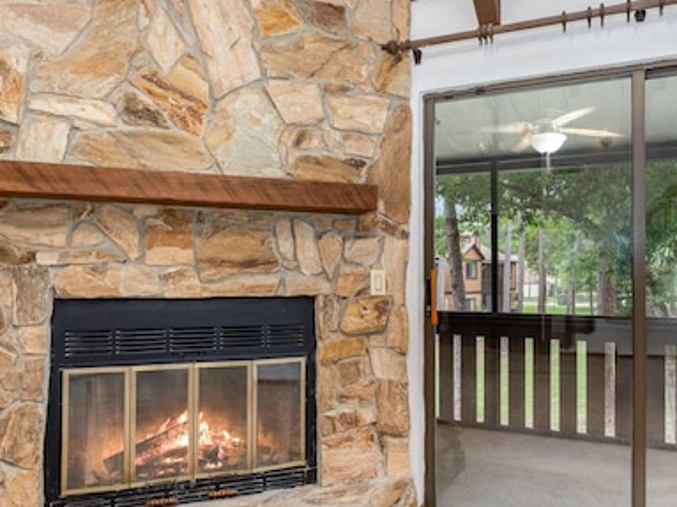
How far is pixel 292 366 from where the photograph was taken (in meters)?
2.31

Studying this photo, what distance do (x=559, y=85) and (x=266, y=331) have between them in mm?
1721

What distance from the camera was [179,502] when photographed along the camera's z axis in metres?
2.13

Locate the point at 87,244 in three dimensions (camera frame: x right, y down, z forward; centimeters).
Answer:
(-95, -3, 210)

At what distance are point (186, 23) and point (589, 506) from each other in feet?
9.04

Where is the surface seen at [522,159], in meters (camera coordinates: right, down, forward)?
(0.93, -0.46, 2.50)

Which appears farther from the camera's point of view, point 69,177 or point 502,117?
point 502,117

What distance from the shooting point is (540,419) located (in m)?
2.62

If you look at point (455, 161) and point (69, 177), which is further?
point (455, 161)

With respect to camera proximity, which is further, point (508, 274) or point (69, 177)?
point (508, 274)

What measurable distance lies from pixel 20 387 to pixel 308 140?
58.5 inches

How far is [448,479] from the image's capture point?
2.50 m

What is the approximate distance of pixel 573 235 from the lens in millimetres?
2336

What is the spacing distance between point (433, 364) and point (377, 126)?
1.19 m

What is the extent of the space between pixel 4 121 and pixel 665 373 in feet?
9.44

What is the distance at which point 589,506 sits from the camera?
220 cm

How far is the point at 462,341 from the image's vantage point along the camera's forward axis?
8.60 ft

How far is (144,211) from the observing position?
214 centimetres

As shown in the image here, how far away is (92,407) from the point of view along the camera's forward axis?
214 centimetres

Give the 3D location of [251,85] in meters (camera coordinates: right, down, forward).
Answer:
(-0.35, -0.71, 2.29)

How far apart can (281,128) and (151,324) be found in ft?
3.26
